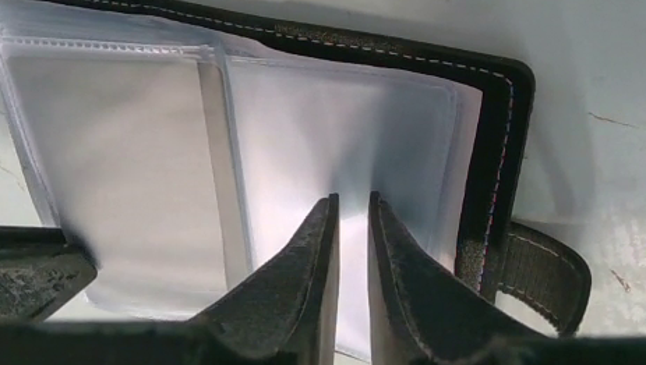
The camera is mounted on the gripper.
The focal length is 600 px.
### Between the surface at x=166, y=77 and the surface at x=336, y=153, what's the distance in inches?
1.8

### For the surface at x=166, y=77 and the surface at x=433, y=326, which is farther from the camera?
surface at x=166, y=77

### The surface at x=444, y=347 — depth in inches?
2.7

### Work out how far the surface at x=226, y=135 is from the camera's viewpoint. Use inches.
6.1

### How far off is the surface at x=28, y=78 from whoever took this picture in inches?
6.5

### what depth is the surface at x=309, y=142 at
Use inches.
5.8

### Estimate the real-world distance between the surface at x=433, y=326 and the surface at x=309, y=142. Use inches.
3.1

